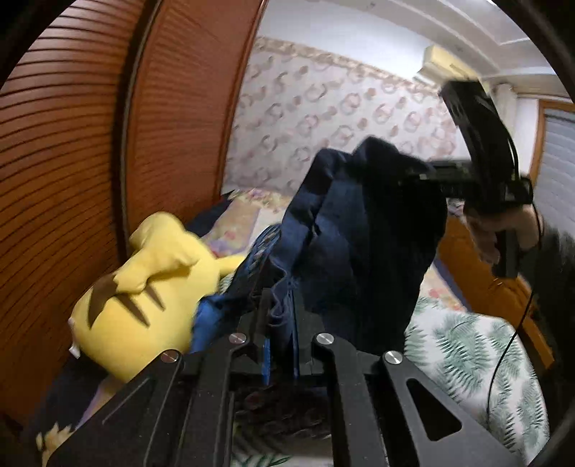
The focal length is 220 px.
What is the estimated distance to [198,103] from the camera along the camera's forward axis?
643 mm

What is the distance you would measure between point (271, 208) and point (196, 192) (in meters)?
0.399

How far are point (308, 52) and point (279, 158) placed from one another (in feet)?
3.466

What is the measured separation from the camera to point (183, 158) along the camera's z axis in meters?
0.690

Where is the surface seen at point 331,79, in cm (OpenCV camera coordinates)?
(42.2, -139.5, 149.8)

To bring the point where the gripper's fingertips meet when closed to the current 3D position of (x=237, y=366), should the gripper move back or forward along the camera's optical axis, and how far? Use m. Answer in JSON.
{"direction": "back", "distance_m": 0.064}

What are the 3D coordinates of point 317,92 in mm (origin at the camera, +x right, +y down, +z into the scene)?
(301, -1278, 1569)

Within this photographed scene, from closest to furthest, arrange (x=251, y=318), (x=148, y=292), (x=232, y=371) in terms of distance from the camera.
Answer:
(x=232, y=371) < (x=251, y=318) < (x=148, y=292)

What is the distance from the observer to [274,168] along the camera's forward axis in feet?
6.267

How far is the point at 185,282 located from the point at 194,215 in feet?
1.960

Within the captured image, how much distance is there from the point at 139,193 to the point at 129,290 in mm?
338

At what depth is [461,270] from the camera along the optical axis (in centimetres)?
139.3

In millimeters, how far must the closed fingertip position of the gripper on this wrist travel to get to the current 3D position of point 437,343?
276

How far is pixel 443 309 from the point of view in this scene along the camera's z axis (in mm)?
316

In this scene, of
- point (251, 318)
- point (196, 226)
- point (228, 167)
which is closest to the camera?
point (251, 318)

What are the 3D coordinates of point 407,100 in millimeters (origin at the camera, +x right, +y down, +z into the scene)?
(1119, -1272, 1454)

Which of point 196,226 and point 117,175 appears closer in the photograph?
point 117,175

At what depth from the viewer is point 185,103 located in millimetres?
564

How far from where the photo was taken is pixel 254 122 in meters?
1.756

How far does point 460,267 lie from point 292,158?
1746 millimetres

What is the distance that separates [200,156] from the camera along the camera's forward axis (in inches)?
32.07

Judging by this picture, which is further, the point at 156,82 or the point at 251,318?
the point at 156,82

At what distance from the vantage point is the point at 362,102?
5.089 feet

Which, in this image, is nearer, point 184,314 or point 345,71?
point 184,314

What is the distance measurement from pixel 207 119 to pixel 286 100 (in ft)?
3.924

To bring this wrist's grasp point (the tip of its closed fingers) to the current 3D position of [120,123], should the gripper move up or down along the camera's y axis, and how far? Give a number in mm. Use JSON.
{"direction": "up", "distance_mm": 310}

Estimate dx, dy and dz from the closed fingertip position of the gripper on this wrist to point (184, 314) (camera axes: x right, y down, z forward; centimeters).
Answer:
(-18.8, 10.3, 25.2)
